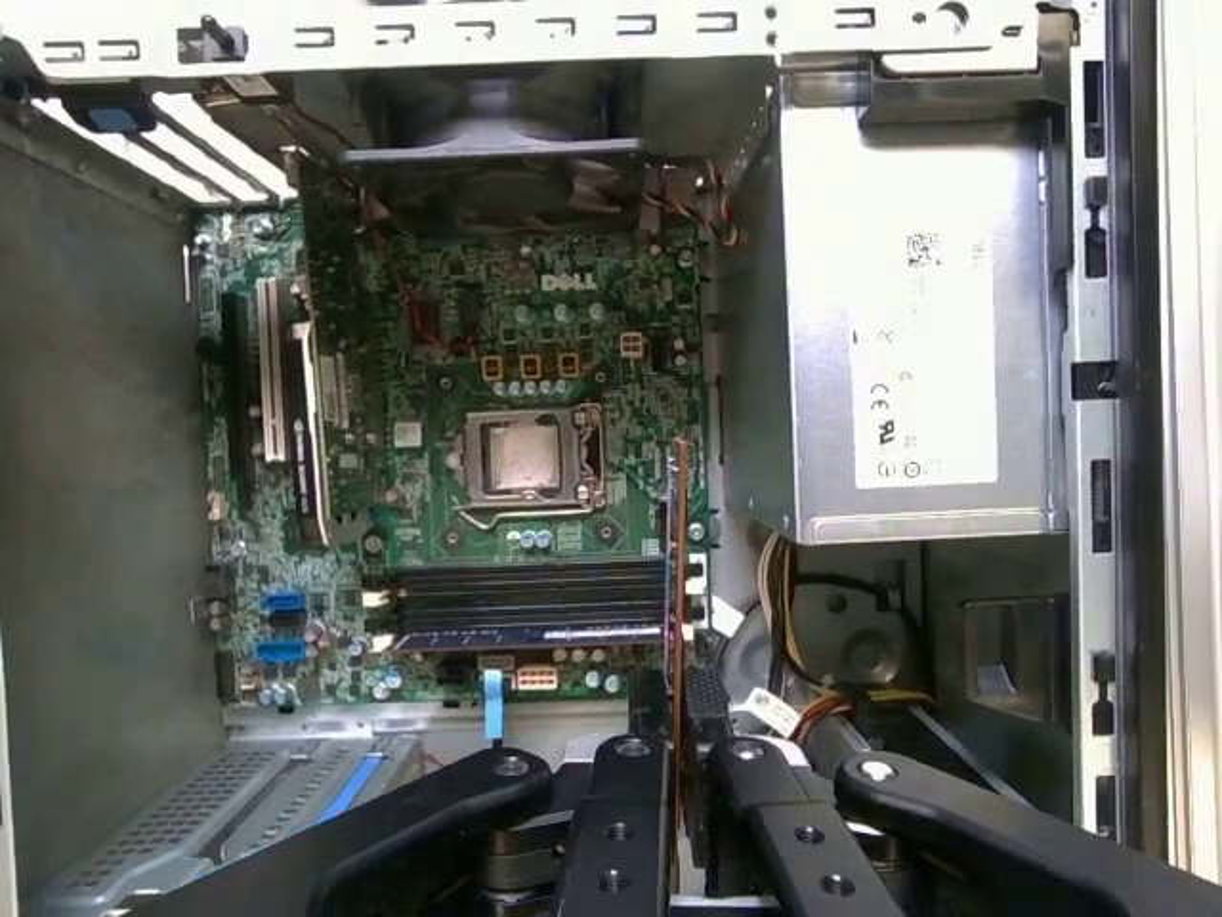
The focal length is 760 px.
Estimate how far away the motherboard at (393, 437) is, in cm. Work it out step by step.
True span ≈ 24.4 cm
Endpoints: (207, 440), (705, 434)
Span in the image = sqrt((705 - 207)^2 + (440 - 434)^2) = 498 px
Depth = focal length * true span / span in the image = 760 * 24.4 / 498 = 37.2 cm
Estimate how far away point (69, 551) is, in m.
0.28
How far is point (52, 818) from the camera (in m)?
0.26
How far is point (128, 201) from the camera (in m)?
0.32
